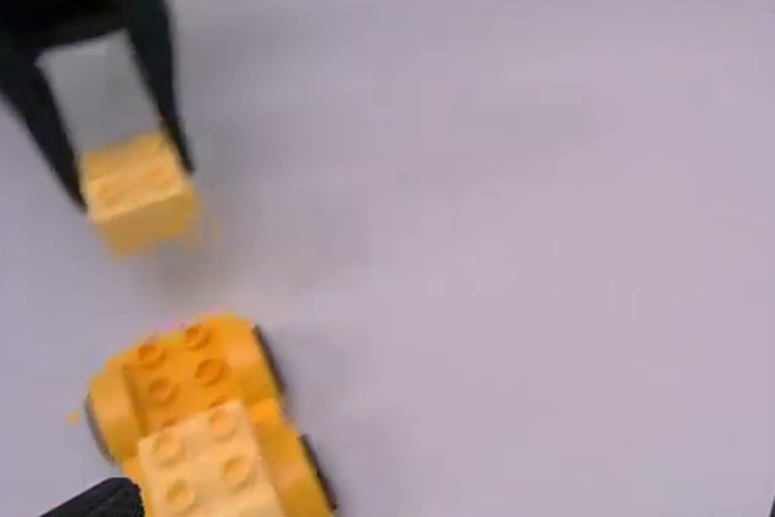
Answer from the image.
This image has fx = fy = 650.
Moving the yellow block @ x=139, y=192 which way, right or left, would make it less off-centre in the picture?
right
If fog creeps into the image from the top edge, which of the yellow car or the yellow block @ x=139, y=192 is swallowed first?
the yellow block
